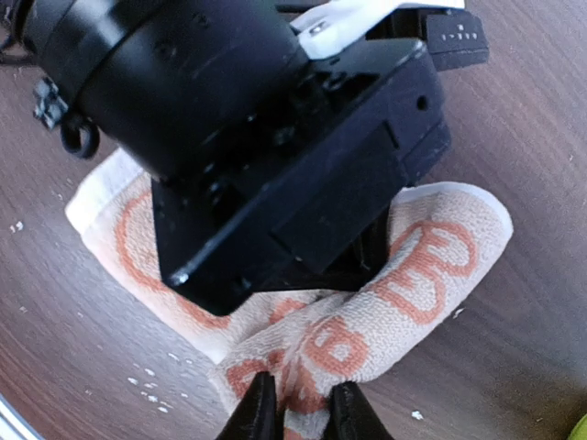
| forward reach from fingertips to the pink towel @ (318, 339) | 1 centimetre |
